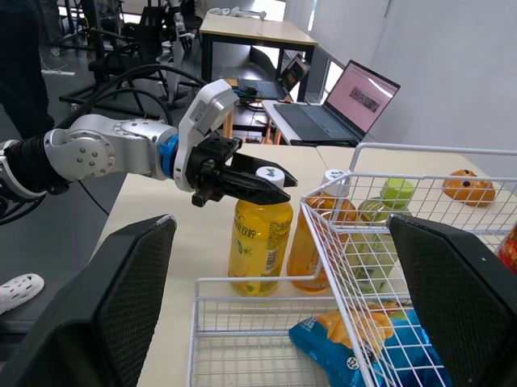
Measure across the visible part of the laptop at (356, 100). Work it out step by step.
Actual size ~ 34.9 cm
Edge pixels: (298, 135), (390, 80)
Apparent size = sqrt((390 - 298)**2 + (135 - 80)**2) = 107 px
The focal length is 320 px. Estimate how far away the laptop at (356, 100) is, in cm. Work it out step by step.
Depth = focal length * actual size / apparent size = 320 * 34.9 / 107 = 104.4 cm
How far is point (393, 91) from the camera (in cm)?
100.2
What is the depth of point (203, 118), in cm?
28.4
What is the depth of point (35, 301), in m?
1.091
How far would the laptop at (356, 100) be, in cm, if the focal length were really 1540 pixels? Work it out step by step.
Depth = focal length * actual size / apparent size = 1540 * 34.9 / 107 = 502.3 cm
